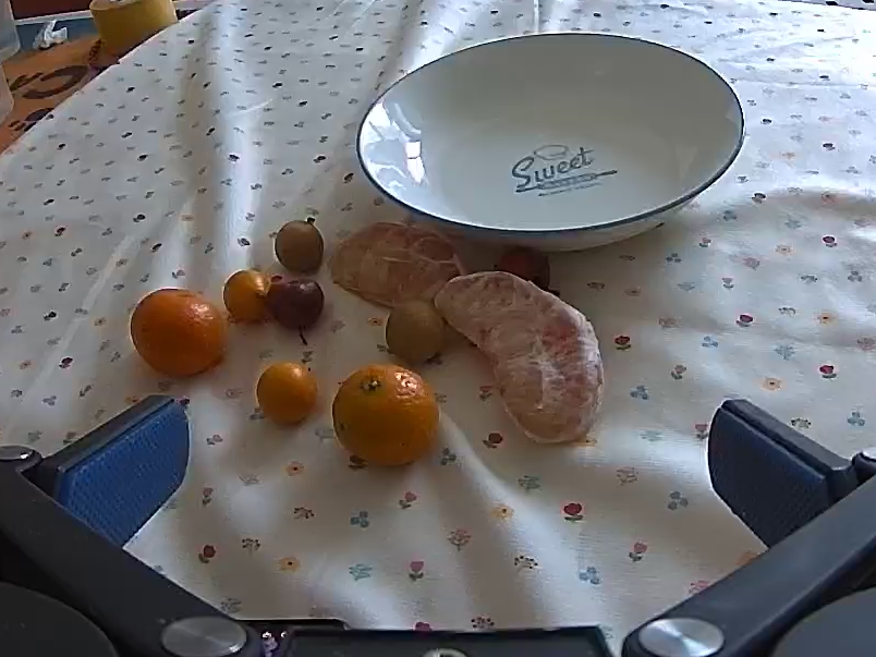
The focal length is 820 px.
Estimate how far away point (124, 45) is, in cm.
72.6
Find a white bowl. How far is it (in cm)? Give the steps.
Pixel: (532, 141)
Edge pixels: (359, 141), (741, 141)
Size in the image = 741 - 359 = 382 px
True size ≈ 20.2 cm
Distance = focal length * true size / size in the image = 820 * 20.2 / 382 = 43.4 cm
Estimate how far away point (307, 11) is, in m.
0.733
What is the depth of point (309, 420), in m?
0.330
